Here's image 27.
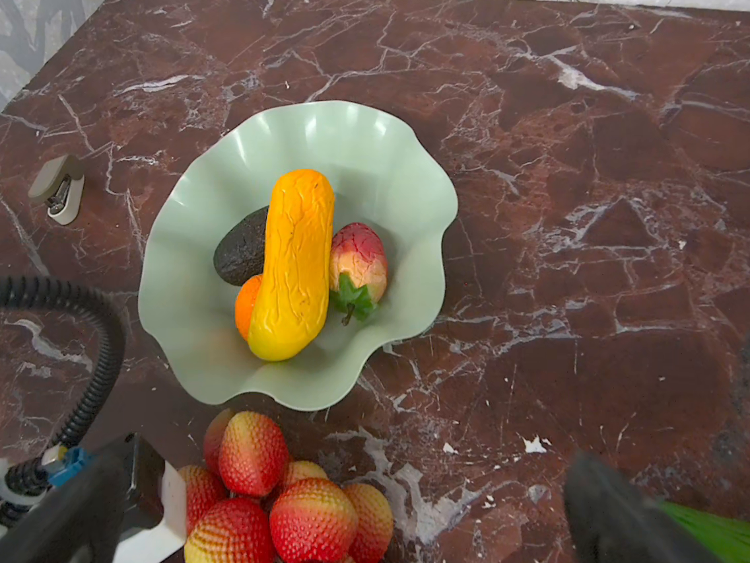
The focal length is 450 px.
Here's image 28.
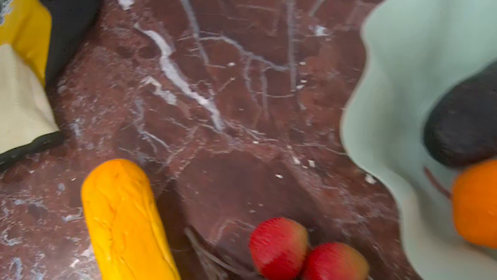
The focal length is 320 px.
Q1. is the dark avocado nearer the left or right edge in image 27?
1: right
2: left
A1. 2

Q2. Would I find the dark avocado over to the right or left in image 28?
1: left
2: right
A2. 2

